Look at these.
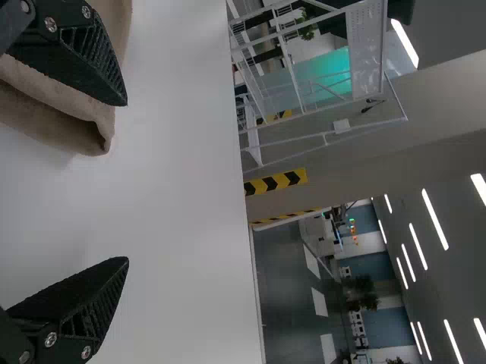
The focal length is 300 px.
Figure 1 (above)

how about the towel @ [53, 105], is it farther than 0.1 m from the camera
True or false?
true
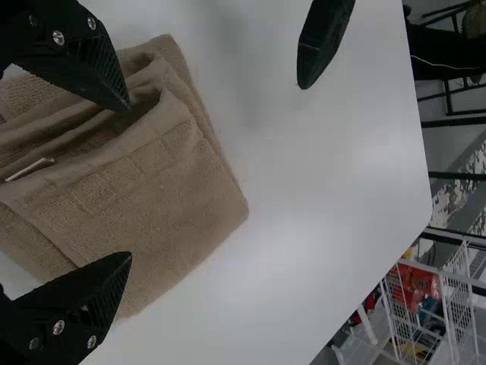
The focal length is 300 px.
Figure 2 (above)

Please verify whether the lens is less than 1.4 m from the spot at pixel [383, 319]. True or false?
false
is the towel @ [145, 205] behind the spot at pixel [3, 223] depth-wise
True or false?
true
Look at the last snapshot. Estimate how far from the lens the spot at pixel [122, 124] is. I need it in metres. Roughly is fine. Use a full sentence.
The distance between the camera and the spot at pixel [122, 124] comes out to 0.3 m.
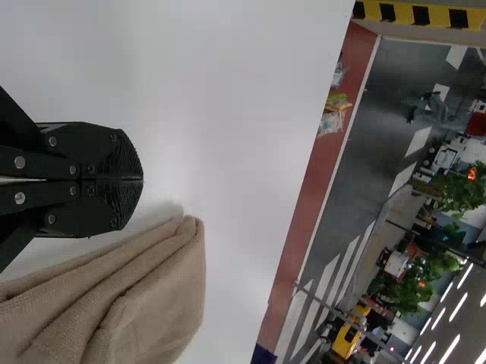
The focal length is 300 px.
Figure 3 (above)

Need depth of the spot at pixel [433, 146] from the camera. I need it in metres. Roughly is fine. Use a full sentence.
The spot at pixel [433, 146] sits 8.5 m from the camera.
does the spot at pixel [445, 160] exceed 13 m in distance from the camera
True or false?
false
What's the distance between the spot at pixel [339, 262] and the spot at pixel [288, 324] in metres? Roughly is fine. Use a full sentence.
The spot at pixel [339, 262] and the spot at pixel [288, 324] are 1.5 m apart.
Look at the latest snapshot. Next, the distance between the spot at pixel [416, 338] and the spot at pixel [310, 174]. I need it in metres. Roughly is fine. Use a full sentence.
A string stretched from the spot at pixel [416, 338] to the spot at pixel [310, 174] would measure 10.3 m.
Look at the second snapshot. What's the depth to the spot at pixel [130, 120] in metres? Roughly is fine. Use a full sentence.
The distance between the lens and the spot at pixel [130, 120] is 0.3 m.
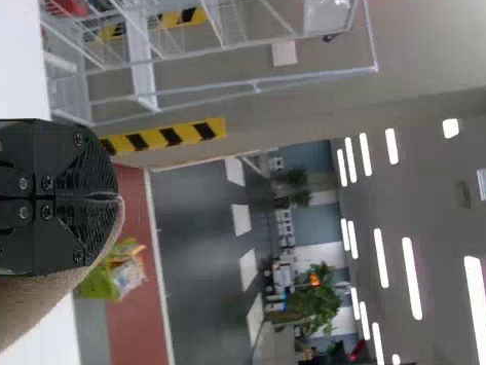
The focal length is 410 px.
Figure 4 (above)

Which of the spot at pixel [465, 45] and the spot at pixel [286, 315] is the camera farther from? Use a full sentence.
In terms of distance to the camera, between the spot at pixel [465, 45] and the spot at pixel [286, 315] the larger belongs to the spot at pixel [286, 315].
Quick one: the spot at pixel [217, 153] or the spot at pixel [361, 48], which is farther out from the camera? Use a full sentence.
Between the spot at pixel [361, 48] and the spot at pixel [217, 153], the one lying at greater depth is the spot at pixel [217, 153].
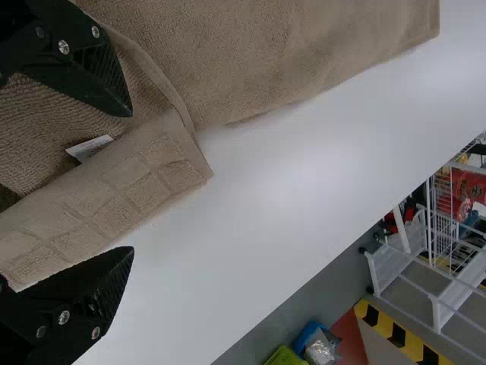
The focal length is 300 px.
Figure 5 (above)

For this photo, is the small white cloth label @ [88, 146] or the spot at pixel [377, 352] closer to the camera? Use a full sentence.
The small white cloth label @ [88, 146] and the spot at pixel [377, 352] differ in depth, and the closer of them is the small white cloth label @ [88, 146].
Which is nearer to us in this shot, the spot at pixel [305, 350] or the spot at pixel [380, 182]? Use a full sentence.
From the camera's viewpoint, the closer of the spot at pixel [305, 350] and the spot at pixel [380, 182] is the spot at pixel [380, 182].
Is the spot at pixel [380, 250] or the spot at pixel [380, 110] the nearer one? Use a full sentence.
Of the spot at pixel [380, 250] and the spot at pixel [380, 110], nearest the camera position is the spot at pixel [380, 110].
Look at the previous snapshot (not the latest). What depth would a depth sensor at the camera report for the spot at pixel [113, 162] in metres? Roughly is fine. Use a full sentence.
The spot at pixel [113, 162] appears at a camera distance of 2.5 m.
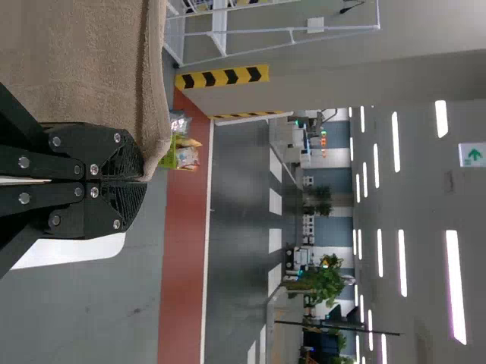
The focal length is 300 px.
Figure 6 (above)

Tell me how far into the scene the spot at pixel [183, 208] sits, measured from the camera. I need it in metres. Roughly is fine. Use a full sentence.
The camera is separated from the spot at pixel [183, 208] by 2.6 m.
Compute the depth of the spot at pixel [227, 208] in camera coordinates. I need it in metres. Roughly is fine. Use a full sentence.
The spot at pixel [227, 208] is at a depth of 3.8 m.
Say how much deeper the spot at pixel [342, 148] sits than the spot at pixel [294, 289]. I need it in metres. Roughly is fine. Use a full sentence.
Along the optical axis, the spot at pixel [342, 148] is offset behind the spot at pixel [294, 289] by 5.8 m.
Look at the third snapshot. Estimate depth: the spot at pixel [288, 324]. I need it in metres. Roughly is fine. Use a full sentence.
The estimated depth of the spot at pixel [288, 324] from the camera is 4.4 m.
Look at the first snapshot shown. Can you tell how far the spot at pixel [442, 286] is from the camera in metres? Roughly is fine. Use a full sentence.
The camera is separated from the spot at pixel [442, 286] by 6.5 m.
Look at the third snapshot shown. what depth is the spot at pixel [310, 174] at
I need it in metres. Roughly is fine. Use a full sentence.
From where the picture was taken, the spot at pixel [310, 174] is about 2.7 m away.
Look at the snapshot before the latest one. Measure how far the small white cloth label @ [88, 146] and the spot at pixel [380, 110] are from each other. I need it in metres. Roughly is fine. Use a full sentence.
Taking depth into account, the small white cloth label @ [88, 146] and the spot at pixel [380, 110] are 0.3 m apart.
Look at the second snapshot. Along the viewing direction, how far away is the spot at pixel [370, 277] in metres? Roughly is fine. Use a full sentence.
The spot at pixel [370, 277] lies at roughly 0.5 m from the camera.
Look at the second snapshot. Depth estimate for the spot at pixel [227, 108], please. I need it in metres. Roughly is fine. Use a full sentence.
Relative to the camera, the spot at pixel [227, 108] sits at a depth of 0.4 m.
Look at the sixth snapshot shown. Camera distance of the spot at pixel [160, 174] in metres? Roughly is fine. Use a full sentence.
In camera coordinates, the spot at pixel [160, 174] has a depth of 2.3 m.
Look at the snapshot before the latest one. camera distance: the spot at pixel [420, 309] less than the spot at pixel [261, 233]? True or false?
false
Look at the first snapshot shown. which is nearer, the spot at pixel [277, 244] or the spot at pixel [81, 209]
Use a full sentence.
In the comparison between the spot at pixel [277, 244] and the spot at pixel [81, 209], the closer to the camera is the spot at pixel [81, 209].
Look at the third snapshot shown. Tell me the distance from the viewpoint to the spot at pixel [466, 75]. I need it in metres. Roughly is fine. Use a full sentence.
The spot at pixel [466, 75] sits 8.0 m from the camera.
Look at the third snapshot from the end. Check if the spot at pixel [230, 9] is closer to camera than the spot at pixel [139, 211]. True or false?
true
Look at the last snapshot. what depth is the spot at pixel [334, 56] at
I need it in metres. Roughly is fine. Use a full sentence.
Relative to the camera, the spot at pixel [334, 56] sits at a depth of 2.2 m.
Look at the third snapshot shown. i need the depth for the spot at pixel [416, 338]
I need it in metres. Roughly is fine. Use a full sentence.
The spot at pixel [416, 338] appears at a camera distance of 9.9 m.
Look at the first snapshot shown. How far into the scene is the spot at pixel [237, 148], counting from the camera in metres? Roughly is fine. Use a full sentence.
In camera coordinates, the spot at pixel [237, 148] has a depth of 0.7 m.
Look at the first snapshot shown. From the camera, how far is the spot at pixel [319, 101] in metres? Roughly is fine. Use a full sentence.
The camera is separated from the spot at pixel [319, 101] by 2.7 m.
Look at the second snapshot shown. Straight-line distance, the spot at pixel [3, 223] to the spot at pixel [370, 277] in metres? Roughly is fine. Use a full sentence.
The distance separating the spot at pixel [3, 223] and the spot at pixel [370, 277] is roughly 0.5 m.
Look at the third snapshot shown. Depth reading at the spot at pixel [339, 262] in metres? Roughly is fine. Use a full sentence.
The camera sees the spot at pixel [339, 262] at a depth of 5.3 m.
